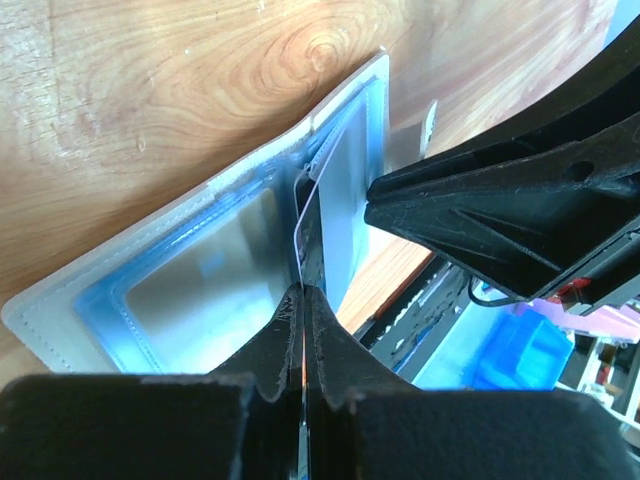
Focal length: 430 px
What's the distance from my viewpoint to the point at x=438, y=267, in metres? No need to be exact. 0.36
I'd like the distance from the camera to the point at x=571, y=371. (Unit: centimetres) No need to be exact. 435
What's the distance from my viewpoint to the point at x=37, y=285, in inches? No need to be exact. 4
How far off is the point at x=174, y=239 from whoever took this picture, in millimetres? 122
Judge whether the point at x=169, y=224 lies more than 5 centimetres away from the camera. Yes.
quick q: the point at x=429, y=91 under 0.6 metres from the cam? Yes.
